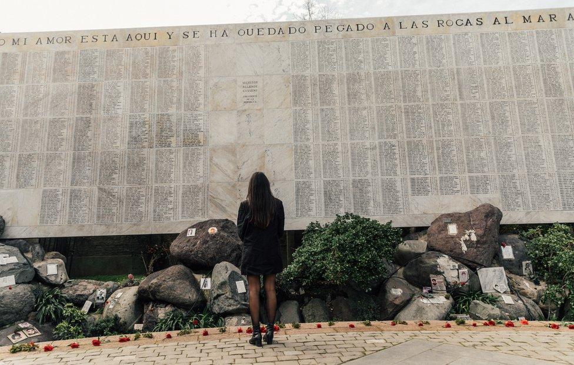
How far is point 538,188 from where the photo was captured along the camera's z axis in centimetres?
899

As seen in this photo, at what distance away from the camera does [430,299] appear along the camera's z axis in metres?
6.86

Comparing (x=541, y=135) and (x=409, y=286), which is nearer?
(x=409, y=286)

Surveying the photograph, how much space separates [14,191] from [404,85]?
1109cm

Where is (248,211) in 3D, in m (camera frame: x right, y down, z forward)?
(-0.54, 0.40, 4.75)

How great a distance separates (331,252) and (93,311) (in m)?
5.48

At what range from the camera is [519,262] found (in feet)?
25.8

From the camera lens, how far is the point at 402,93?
9.62 meters

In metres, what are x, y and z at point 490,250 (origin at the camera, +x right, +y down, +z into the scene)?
(4.50, 1.50, 7.55)

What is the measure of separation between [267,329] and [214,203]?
5.08m

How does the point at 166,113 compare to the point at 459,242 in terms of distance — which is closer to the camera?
the point at 459,242

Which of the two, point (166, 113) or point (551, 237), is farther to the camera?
point (166, 113)

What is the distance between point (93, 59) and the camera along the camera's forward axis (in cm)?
1004

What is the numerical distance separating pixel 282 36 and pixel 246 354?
8685 millimetres

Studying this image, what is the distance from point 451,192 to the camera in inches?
357

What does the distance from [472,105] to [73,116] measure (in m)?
11.2

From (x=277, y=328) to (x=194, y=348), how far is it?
132 cm

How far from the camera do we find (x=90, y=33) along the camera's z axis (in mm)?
10172

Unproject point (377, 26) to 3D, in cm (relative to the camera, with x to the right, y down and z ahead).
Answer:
(264, -455, 1000)

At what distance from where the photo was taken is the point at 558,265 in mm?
7227

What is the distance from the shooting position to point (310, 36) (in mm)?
10016
